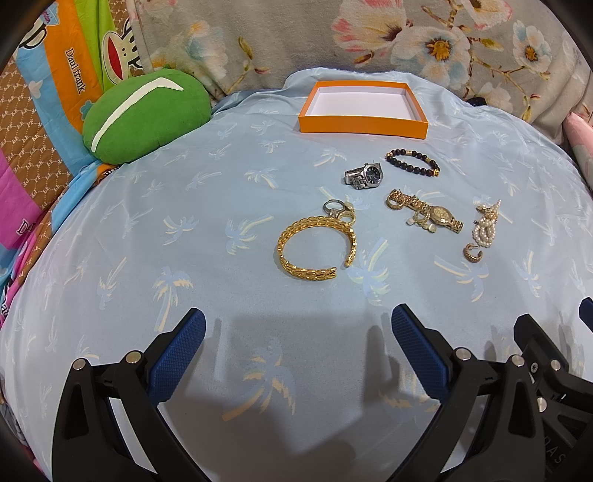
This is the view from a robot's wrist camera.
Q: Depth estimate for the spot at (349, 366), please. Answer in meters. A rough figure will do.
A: About 0.11 m
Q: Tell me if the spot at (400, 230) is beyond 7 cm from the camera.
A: Yep
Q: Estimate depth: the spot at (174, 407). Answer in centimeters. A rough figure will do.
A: About 10 cm
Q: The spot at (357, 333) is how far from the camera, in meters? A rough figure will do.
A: About 0.12 m
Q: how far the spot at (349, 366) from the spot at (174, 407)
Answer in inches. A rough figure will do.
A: About 4 in
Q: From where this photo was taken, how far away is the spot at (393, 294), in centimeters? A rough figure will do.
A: About 14 cm
